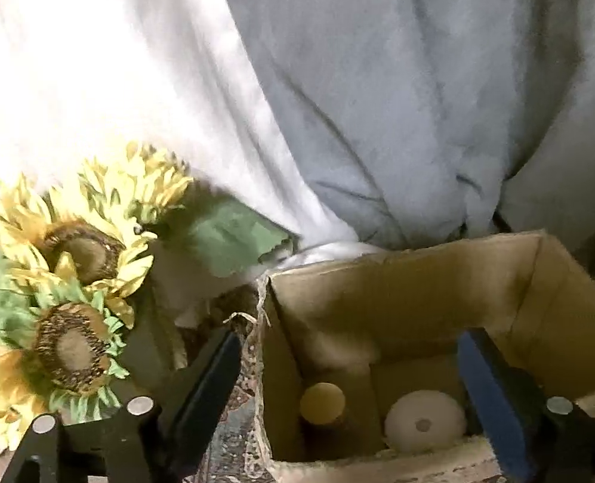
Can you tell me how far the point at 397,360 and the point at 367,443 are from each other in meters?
0.09

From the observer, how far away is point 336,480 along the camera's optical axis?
166 mm

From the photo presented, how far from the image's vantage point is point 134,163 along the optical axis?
22.1cm

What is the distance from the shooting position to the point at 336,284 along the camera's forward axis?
0.27 metres

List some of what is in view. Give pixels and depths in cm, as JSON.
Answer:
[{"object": "wooden-lidded jar", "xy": [322, 403], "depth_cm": 28.3}]

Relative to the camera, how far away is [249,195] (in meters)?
0.32

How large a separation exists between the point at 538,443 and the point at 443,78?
24.5cm

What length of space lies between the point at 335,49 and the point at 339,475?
252 mm

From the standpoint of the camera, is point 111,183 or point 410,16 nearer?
point 410,16

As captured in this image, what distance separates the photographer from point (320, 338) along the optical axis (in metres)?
0.31

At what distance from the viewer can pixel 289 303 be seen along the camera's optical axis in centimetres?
28.4

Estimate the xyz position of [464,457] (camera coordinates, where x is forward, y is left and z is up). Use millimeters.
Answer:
(162, -87, -121)

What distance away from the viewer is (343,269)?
0.874 feet

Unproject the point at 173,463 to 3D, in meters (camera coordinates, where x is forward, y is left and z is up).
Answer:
(0.066, 0.028, -0.047)

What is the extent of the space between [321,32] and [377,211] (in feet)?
0.75

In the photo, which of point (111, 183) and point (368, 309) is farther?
point (368, 309)

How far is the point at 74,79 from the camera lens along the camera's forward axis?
9.93 inches
